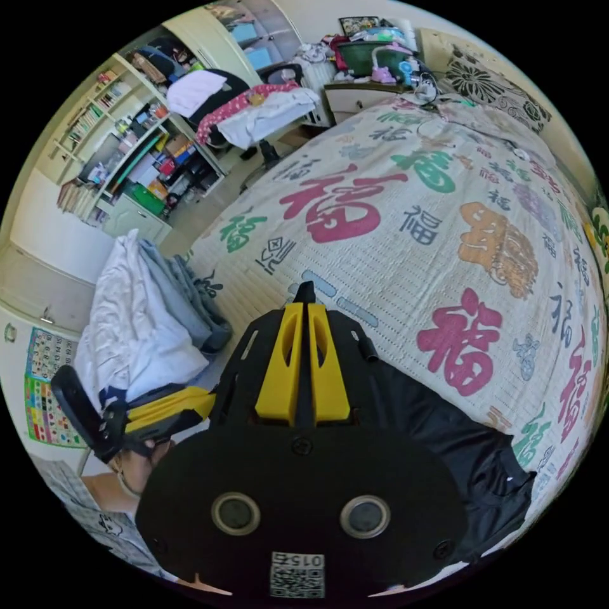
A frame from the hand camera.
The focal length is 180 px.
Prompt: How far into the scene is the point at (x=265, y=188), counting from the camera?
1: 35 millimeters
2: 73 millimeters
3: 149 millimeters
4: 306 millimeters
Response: 4

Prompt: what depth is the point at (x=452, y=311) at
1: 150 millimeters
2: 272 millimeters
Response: 1

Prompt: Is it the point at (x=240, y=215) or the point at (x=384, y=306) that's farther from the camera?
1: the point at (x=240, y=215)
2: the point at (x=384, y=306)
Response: 1

